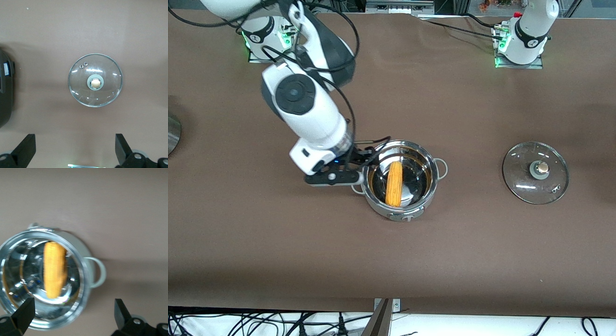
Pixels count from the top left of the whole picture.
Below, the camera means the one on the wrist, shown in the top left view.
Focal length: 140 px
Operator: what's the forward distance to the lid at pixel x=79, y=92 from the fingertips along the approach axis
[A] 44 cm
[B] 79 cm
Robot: A
